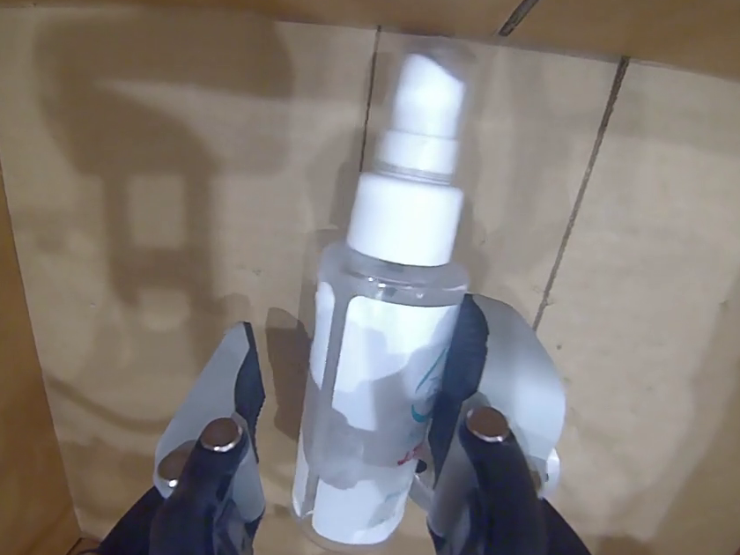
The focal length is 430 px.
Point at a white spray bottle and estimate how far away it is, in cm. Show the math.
Location: (389, 288)
Edge pixels: (318, 283), (454, 322)
Apparent span = sqrt((454 - 318)^2 + (322 - 283)^2) = 141 px
Physical span ≈ 3.5 cm
Depth = focal length * physical span / apparent span = 430 * 3.5 / 141 = 10.7 cm
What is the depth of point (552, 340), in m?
0.13
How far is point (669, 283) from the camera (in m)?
0.12
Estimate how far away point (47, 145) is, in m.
0.13
